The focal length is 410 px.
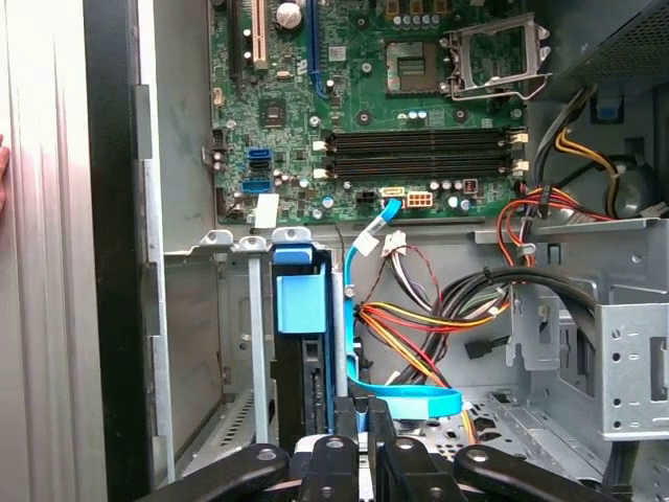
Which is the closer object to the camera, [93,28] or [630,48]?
[93,28]

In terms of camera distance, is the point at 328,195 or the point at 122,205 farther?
the point at 328,195

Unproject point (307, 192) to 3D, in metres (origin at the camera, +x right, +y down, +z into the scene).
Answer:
(-0.021, -0.050, 0.326)

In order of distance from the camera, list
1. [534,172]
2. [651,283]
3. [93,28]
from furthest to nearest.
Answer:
[534,172]
[651,283]
[93,28]

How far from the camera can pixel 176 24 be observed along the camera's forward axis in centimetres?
27.0

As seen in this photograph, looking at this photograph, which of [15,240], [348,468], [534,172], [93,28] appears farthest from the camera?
[15,240]

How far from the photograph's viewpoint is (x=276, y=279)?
0.613ft

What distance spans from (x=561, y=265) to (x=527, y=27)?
17.5 cm

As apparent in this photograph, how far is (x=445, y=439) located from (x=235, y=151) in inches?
10.31

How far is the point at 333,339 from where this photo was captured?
7.88 inches

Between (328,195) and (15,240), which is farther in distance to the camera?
(15,240)

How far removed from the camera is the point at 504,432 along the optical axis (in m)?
0.281

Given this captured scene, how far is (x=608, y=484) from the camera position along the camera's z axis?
0.201m

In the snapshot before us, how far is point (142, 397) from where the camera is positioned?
0.569 ft

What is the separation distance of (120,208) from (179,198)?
9.7cm

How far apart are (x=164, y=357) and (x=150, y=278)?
0.035m

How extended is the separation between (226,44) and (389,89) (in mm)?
134

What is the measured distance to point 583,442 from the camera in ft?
0.845

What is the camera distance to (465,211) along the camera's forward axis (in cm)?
32.0

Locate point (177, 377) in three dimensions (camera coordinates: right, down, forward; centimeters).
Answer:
(-9.3, 7.1, 24.3)

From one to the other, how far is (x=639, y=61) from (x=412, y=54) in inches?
5.95

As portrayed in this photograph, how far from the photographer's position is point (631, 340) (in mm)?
180

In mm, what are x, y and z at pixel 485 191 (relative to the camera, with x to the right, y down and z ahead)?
(119, -51, 324)
